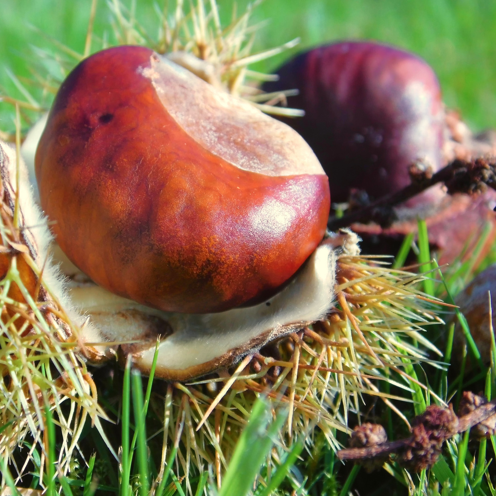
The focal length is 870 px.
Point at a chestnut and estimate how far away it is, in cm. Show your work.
Position in the image: (176, 185)
Edge pixels: (51, 114), (305, 258)
Size in pixels = √((305 − 51)² + (258 − 114)²) = 292 px
Physical size ≈ 3.1 cm
Distance from the camera = focal length × physical size ÷ size in pixels = 870 × 3.1 ÷ 292 = 9.2 cm
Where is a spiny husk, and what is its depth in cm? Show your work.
Position in the image: (314, 368)
Edge pixels: (161, 458), (433, 299)
Size in pixels = √((433 − 161)² + (458 − 299)²) = 315 px
Physical size ≈ 3.4 cm
Distance from the camera = focal length × physical size ÷ size in pixels = 870 × 3.4 ÷ 315 = 9.4 cm
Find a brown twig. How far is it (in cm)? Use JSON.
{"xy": [425, 180], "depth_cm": 10.5}
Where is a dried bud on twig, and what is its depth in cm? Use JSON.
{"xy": [428, 437], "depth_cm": 8.6}
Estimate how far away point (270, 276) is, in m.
0.093
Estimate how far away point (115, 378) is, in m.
0.102
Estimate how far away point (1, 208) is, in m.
0.088
